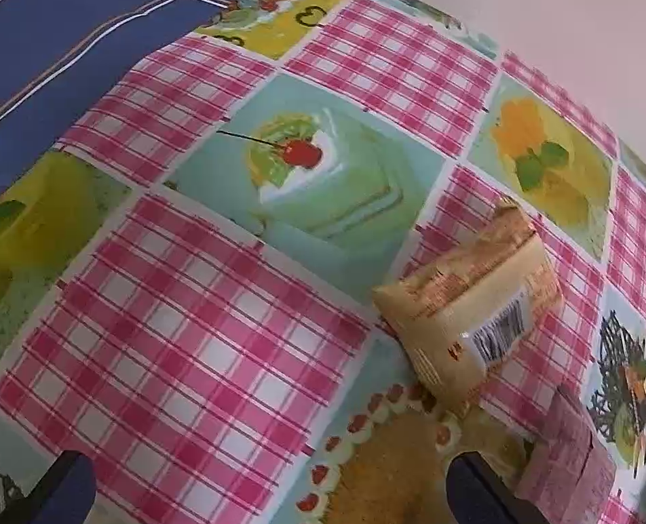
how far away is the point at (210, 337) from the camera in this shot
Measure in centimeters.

16.5cm

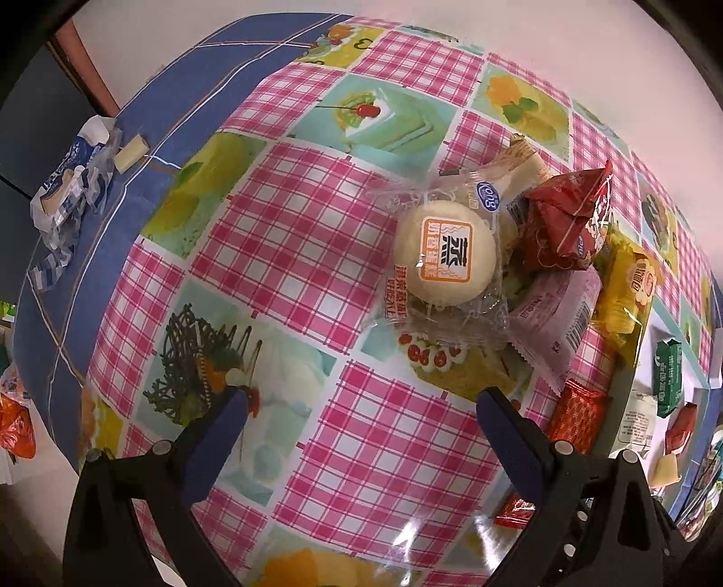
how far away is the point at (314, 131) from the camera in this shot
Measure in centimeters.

18.8cm

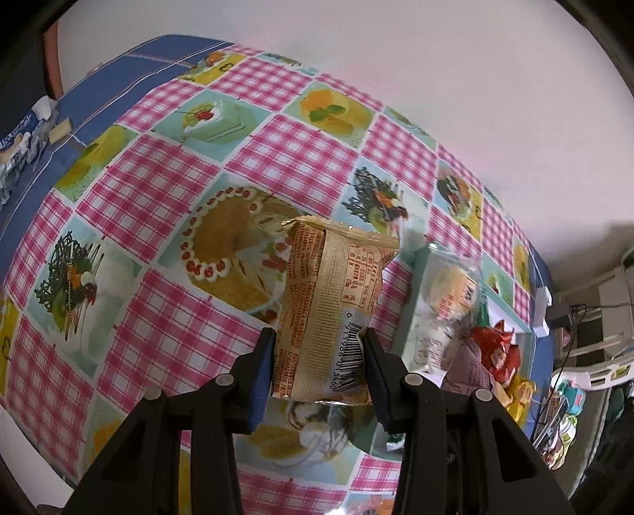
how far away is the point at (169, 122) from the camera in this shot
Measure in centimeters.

21.7cm

